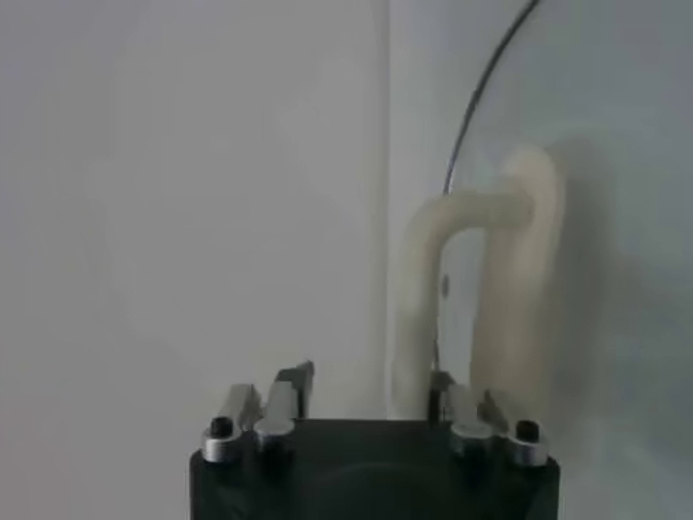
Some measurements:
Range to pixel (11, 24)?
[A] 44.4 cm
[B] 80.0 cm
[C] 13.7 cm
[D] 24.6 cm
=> A
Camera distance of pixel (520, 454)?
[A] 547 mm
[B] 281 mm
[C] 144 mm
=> C
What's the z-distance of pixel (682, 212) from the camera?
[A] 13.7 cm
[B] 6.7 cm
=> A
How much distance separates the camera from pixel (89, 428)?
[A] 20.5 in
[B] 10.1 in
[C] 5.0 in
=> A
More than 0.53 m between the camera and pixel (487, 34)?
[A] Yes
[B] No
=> B
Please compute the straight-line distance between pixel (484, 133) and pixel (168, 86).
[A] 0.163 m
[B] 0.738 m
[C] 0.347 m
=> C
